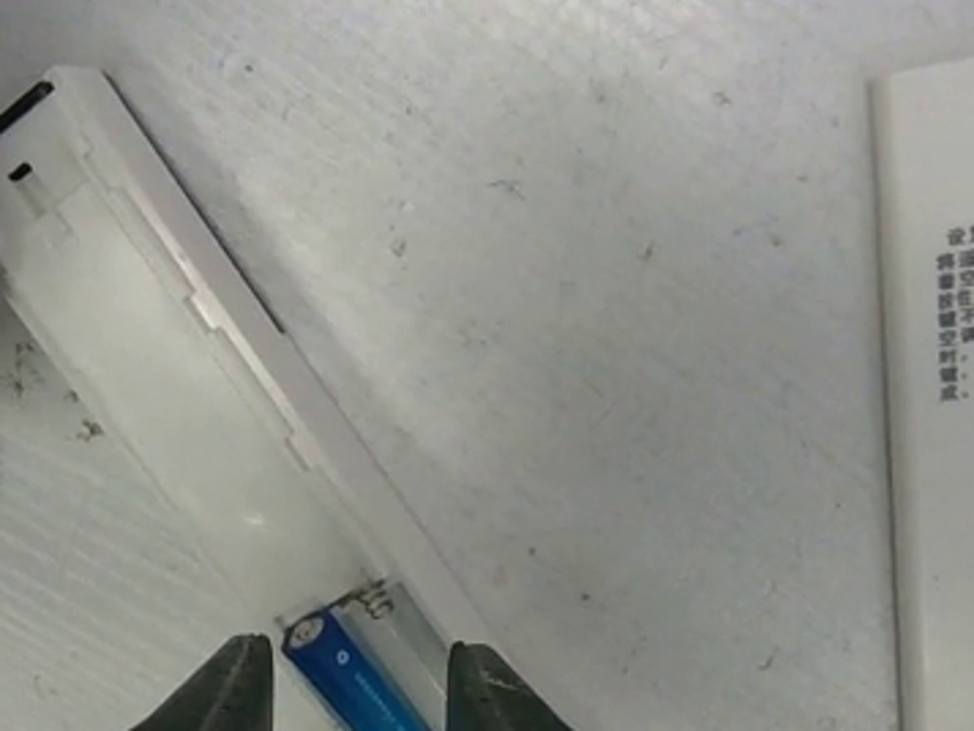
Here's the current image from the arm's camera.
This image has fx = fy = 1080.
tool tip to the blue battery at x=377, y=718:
3.7 centimeters
